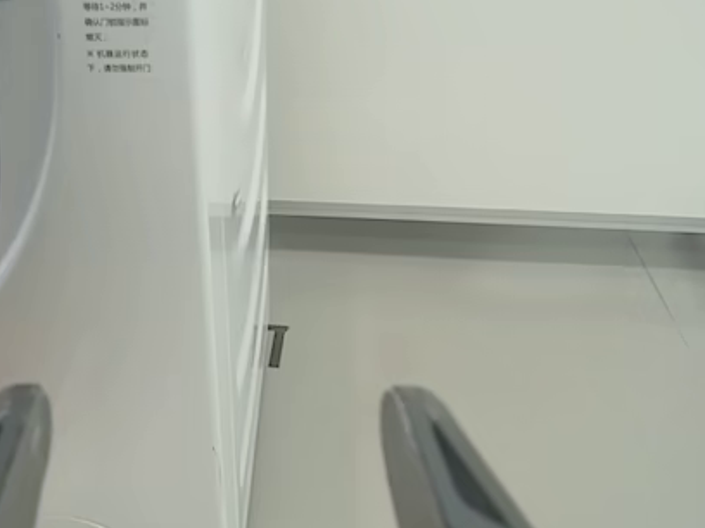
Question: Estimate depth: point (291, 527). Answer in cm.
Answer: About 61.2 cm.

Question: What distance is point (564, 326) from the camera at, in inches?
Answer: Roughly 34.4 in from the viewpoint.

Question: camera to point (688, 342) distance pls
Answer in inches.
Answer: The depth is 33.9 in.

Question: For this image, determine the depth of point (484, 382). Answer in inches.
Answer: 30.9 in or so.

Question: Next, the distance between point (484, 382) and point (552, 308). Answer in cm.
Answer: About 15.7 cm.

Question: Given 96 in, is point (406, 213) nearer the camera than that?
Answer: Yes.

